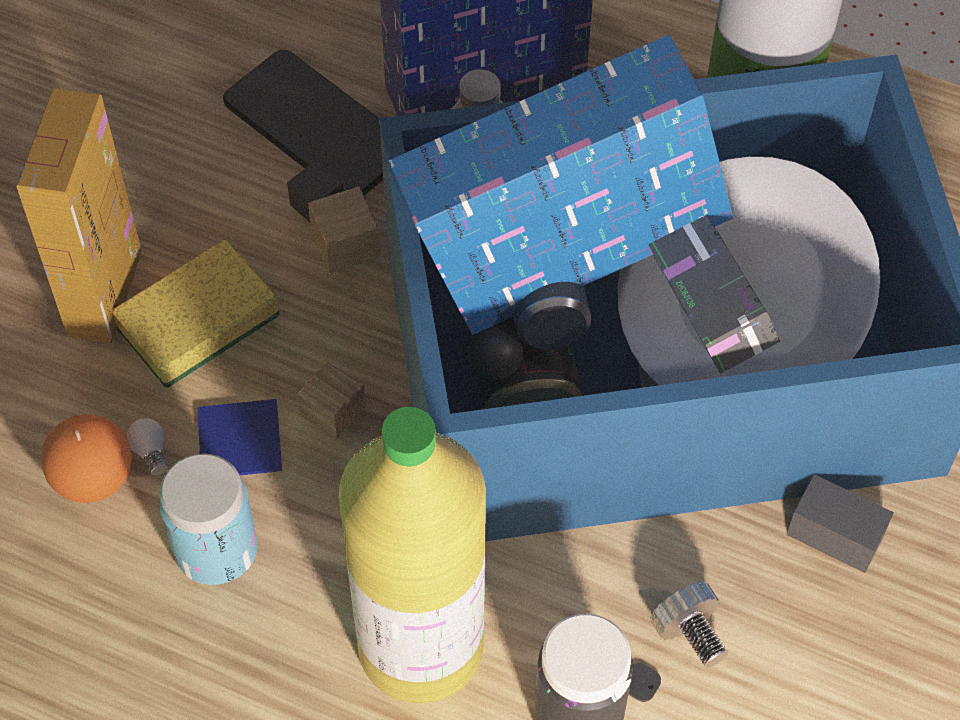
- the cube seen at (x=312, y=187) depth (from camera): 1.53 m.
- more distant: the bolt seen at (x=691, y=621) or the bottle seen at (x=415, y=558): The bolt.
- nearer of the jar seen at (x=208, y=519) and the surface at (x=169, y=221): The jar seen at (x=208, y=519).
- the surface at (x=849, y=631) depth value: 1.37 m.
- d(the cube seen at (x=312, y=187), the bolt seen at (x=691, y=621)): 0.46 m.
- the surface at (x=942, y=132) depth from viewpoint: 1.59 m.
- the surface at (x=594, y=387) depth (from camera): 1.47 m.
